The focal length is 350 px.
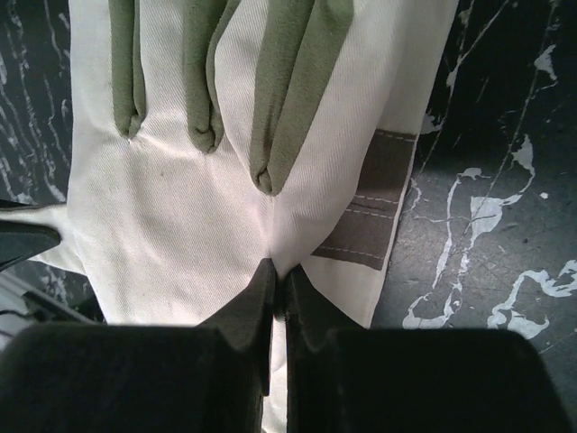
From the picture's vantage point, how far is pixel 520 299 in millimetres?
165

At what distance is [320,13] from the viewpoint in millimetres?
107

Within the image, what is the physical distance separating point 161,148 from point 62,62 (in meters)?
0.18

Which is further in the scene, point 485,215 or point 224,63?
point 485,215

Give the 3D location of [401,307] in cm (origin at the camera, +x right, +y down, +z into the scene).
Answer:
(6.4, 4.9, 19.9)

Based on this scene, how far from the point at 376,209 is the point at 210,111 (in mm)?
93

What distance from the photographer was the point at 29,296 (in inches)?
19.62

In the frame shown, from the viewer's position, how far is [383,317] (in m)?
0.21

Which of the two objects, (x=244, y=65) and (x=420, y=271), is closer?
(x=244, y=65)

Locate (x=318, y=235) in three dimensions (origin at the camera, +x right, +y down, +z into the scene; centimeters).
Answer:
(1.1, 0.6, 13.0)

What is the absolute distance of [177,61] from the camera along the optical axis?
0.430 ft

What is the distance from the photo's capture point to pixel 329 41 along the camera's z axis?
0.11m

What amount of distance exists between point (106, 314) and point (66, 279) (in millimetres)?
300

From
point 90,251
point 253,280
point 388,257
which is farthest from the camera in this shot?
point 388,257

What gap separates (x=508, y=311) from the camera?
0.558 feet

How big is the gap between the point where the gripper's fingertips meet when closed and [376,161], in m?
0.07

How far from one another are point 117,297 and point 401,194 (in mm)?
147

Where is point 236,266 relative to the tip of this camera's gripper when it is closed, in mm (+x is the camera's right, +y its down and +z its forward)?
(-20, 0, 4)

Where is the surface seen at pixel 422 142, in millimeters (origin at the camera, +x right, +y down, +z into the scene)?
(60, -35, 158)

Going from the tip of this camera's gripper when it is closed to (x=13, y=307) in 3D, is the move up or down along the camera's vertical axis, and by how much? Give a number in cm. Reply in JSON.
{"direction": "down", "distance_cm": 12.0}

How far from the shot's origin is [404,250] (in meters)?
0.18

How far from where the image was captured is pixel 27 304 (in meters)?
0.51

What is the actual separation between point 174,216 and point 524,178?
147mm

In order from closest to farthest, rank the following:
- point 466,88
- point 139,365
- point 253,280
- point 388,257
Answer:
point 139,365
point 253,280
point 466,88
point 388,257

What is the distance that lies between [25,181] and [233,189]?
34.2 cm

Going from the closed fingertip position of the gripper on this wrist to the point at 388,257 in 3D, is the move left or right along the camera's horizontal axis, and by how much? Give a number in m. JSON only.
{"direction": "right", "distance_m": 0.056}
